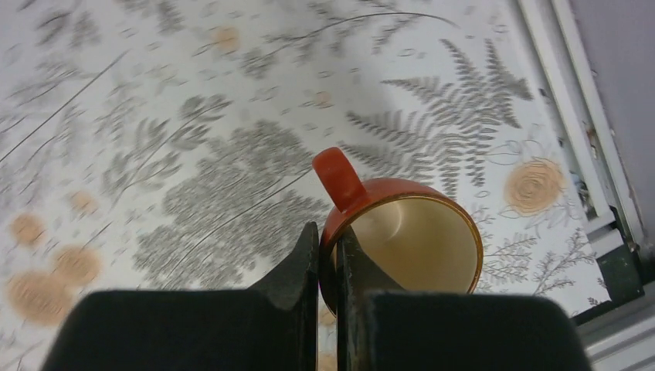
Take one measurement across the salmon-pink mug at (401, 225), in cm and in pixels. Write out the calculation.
True size ≈ 6.3 cm
Edges: (323, 230), (473, 222)
Apparent size = √((473 − 323)² + (230 − 222)²) = 150 px
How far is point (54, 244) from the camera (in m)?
0.230
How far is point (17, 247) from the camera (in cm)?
22.9
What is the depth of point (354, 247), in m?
0.111
